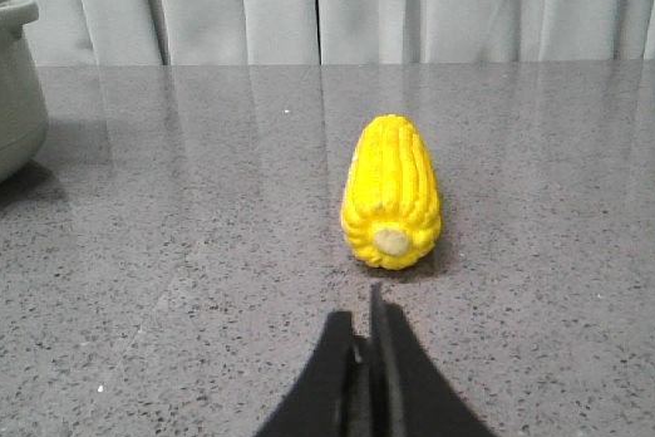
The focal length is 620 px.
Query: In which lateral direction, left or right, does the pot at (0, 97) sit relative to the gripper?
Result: left
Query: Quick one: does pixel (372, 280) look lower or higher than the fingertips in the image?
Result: higher
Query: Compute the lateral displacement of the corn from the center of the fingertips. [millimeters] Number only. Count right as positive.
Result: 13
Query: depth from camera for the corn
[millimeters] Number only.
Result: 295
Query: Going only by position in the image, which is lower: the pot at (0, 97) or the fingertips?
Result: the fingertips
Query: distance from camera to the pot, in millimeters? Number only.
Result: 388
